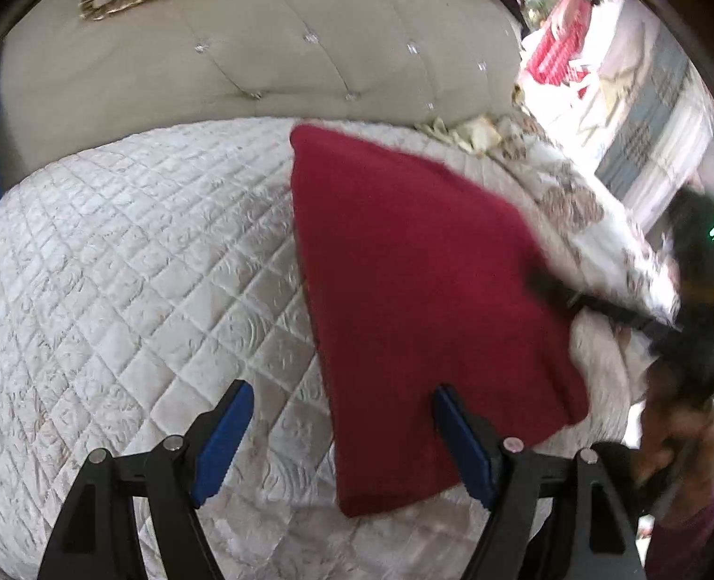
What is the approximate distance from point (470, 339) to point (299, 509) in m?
0.128

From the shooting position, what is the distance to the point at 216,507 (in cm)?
10.5

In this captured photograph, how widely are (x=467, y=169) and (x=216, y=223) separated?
36.3 centimetres

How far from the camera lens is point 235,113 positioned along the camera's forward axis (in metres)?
0.350

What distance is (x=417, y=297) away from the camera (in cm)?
14.4

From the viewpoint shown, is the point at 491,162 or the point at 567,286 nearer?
the point at 567,286

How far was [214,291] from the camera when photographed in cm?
18.2

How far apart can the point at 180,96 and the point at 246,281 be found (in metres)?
0.349

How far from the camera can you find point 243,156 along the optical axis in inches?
11.17

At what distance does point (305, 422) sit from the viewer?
0.482ft

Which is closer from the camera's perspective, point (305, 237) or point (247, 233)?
point (305, 237)

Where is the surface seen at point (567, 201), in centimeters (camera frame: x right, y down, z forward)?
(39.2, -17.1, 41.0)

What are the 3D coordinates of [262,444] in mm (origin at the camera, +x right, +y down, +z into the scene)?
(-51, 83, 133)

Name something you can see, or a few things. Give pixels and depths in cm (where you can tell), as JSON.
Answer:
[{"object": "dark red garment", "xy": [424, 289], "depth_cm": 14.6}, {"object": "floral bedspread", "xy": [574, 199], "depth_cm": 40.2}, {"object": "beige tufted headboard", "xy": [259, 64]}, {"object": "white quilted bed cover", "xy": [119, 270], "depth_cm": 16.9}]

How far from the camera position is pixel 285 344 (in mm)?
173

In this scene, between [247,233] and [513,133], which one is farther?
[513,133]

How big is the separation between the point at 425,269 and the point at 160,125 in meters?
0.446

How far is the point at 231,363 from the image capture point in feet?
0.513
